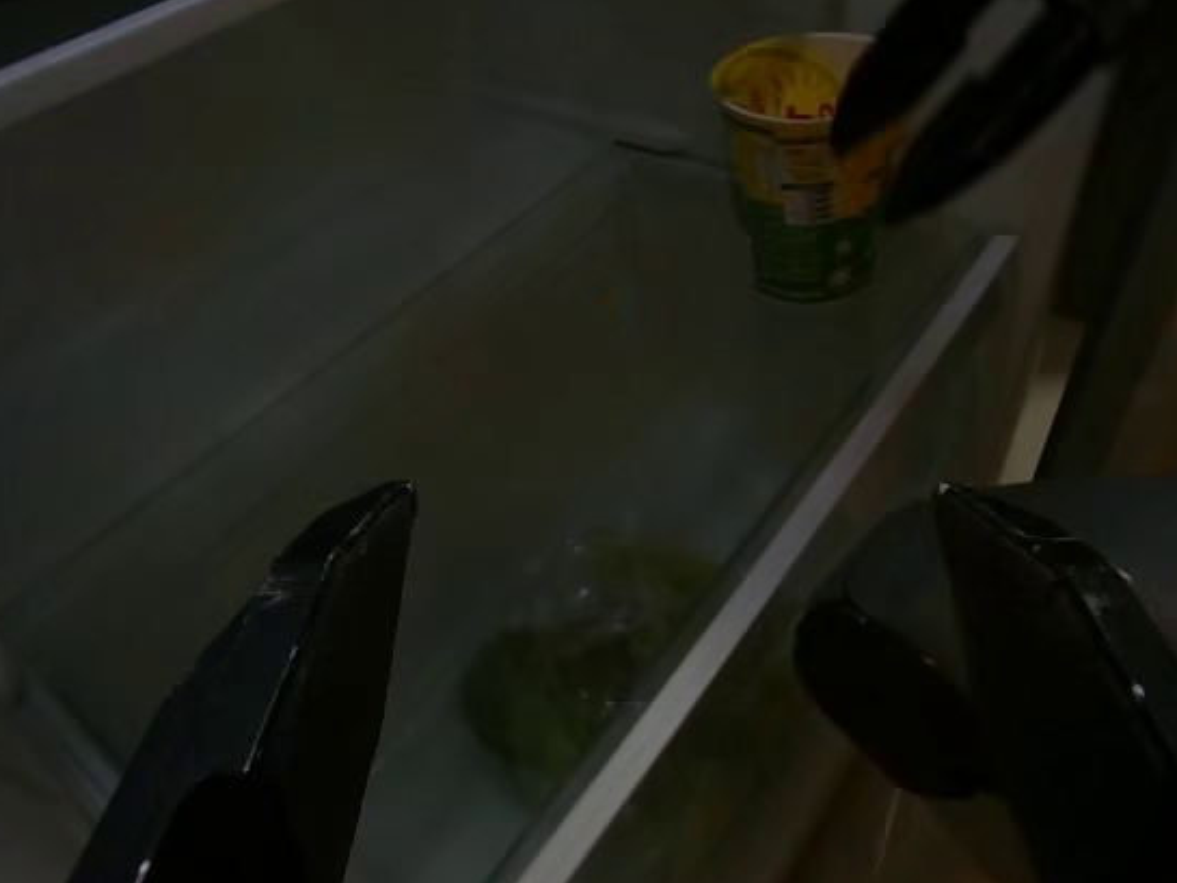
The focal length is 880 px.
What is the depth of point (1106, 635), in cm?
7.5
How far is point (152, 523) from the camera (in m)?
0.39
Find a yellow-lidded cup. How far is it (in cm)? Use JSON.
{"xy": [793, 173], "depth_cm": 36.8}
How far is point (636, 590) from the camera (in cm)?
48.0
